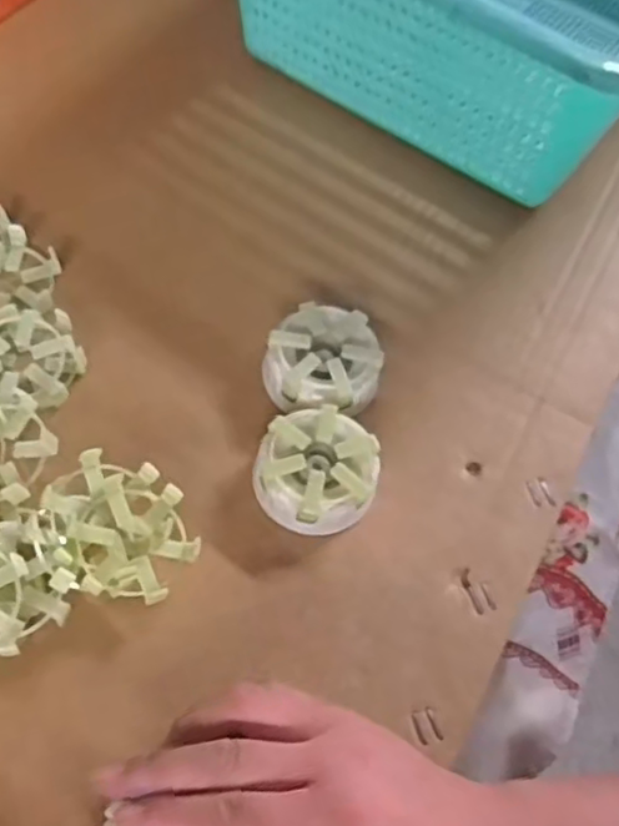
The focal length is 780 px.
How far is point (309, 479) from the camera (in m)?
0.381
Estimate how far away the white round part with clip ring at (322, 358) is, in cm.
41.5
